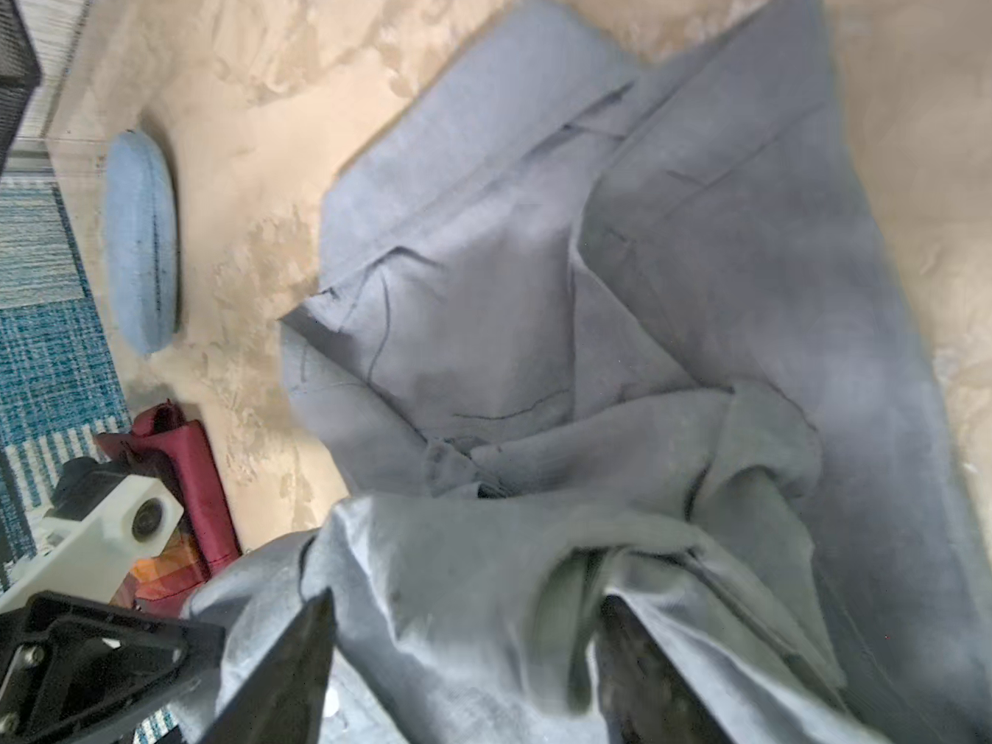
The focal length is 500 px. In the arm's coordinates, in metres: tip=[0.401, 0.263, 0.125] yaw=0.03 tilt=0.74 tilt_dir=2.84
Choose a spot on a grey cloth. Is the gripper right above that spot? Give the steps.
Grey cloth: at (612, 386)
Where the gripper would land: (655, 442)
Error right in the image: about -0.009 m
Error up in the image: about 0.022 m
Image right, in the arm's axes = (cos(yaw), sin(yaw)) = (cos(0.03), sin(0.03)) = (1.000, 0.030)
Image up, in the arm's axes = (-sin(yaw), cos(yaw)) = (-0.030, 1.000)
Move = error right * image right + error up * image up = -0.009 * (1.000, 0.030) + 0.022 * (-0.030, 1.000) = (-0.010, 0.022) m
Target = tip + move = (0.401, 0.263) + (-0.010, 0.022) = (0.391, 0.285) m
Distance to move = sqrt((-0.010)^2 + 0.022^2) = 0.024 m
Lined up (within 0.02 m)? 0.024 >= 0.02, so no
